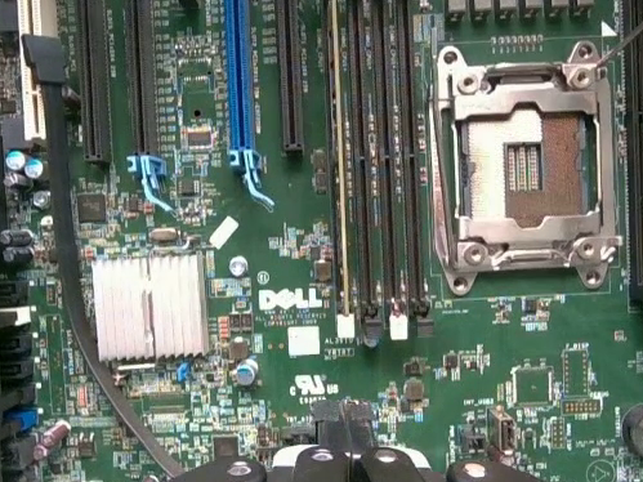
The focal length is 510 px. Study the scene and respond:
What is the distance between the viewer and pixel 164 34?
21.5 cm

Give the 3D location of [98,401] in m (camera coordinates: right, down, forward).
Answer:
(-0.096, 0.069, 0.213)

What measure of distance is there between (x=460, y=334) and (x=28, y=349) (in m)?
0.184

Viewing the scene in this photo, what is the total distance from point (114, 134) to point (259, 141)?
0.204 ft

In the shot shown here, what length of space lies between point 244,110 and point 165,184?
0.046m

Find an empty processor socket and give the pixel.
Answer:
(528, 172)

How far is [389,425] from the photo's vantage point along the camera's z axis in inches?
8.44

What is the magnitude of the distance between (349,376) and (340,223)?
0.066 m

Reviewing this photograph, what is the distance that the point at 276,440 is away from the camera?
21.4 cm

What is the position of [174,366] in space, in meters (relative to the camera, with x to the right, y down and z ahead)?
(-0.063, 0.054, 0.214)

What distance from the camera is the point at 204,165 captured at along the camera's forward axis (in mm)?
215

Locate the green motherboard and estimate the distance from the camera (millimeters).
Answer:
(284, 371), 214 millimeters

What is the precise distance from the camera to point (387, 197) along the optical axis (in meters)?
0.212

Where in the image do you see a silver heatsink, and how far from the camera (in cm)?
[148, 307], 20.7 cm

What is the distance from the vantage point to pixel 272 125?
21.5cm

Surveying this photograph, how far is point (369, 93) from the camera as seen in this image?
0.214 metres

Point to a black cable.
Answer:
(65, 268)

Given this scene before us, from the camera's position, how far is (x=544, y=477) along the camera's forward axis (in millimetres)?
216
